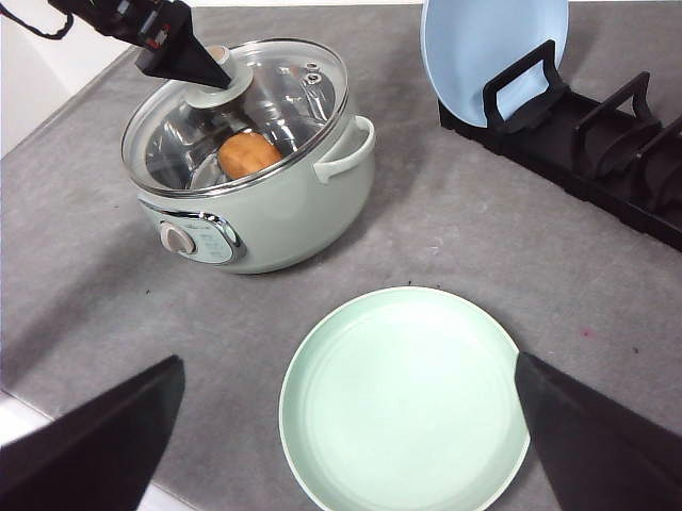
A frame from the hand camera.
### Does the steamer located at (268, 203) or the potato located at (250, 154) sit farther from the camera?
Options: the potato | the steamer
the potato

